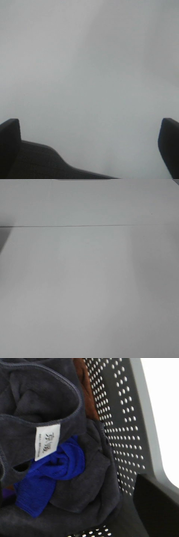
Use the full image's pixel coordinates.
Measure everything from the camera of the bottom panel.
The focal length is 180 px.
Q1. By how much, and which way, is the dark gray towel at <23, 398> off to the side of the gripper, in m? Roughly is fine.
A1. 0.05 left

Q2. How do I reposition the tool tip sideways and up or down so it's aimed at the white label at <47, 440>, in m? Roughly is fine.
A2. 0.02 left, then 0.01 up

Q3. Align with the blue cloth at <49, 473>: left or right?
A3. left

Q4. Would the blue cloth at <49, 473> remain out ahead of the end effector after it moves 0.06 m forward? Reply YES or NO.
A4. YES

